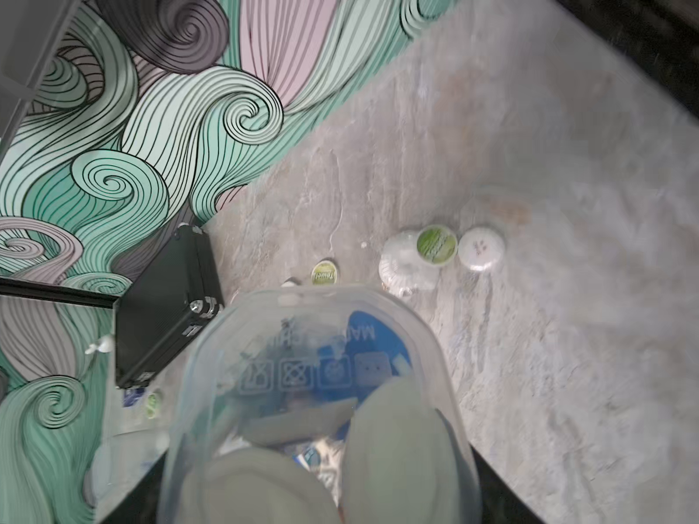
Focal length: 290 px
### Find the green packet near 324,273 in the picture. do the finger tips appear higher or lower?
lower

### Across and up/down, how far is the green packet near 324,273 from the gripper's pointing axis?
right 1 centimeter; down 13 centimeters

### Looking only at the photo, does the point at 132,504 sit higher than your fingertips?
no

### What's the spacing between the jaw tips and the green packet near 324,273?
35 centimeters

